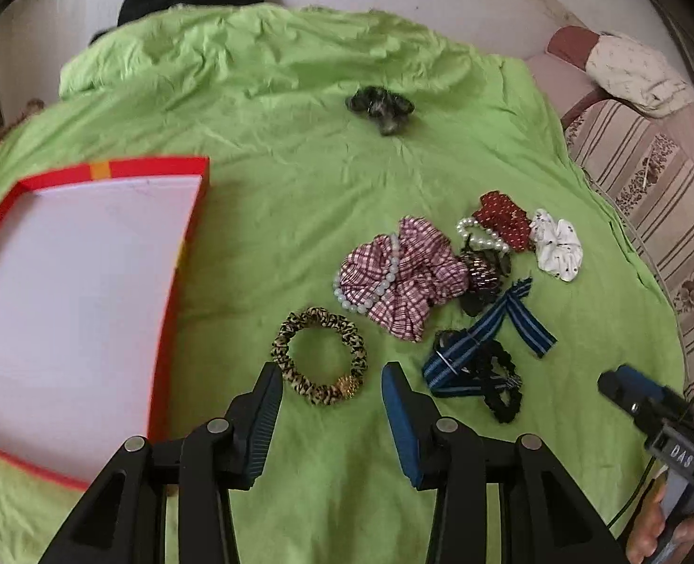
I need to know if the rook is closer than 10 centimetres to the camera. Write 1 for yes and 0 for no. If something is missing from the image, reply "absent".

absent

